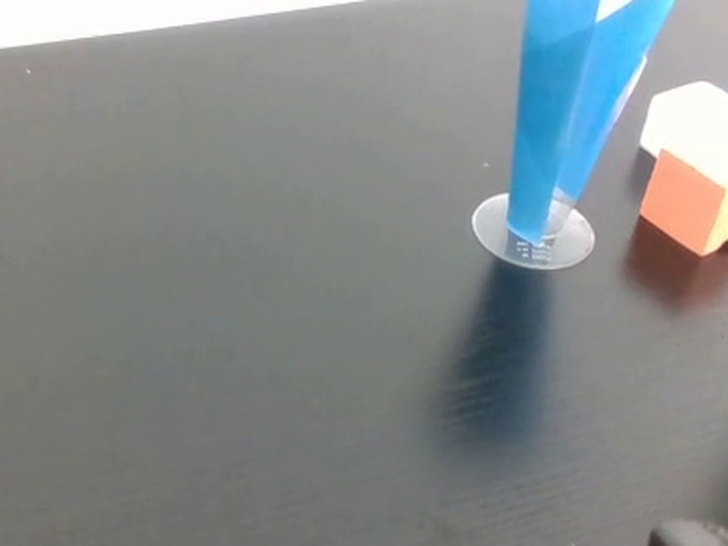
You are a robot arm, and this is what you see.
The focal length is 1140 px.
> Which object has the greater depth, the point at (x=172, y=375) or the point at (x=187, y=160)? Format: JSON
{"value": "point at (x=187, y=160)"}
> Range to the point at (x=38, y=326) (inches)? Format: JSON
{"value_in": 16.9}
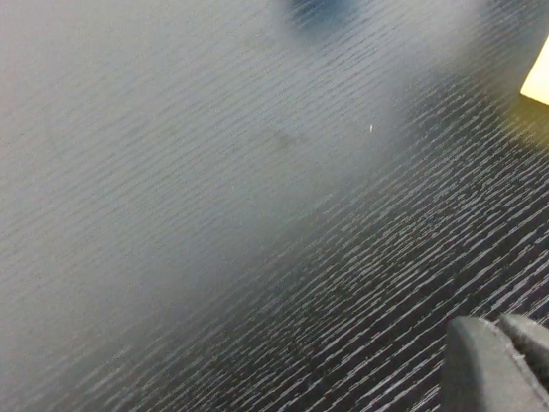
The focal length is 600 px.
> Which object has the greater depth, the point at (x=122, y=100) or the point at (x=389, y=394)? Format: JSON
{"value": "point at (x=122, y=100)"}
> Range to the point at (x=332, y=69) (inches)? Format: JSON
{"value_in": 12.1}
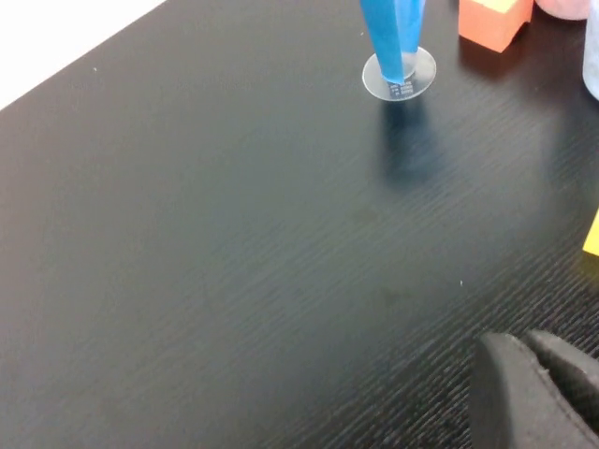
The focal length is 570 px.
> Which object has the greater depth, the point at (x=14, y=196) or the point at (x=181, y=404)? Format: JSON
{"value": "point at (x=14, y=196)"}
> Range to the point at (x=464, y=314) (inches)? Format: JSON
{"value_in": 12.8}
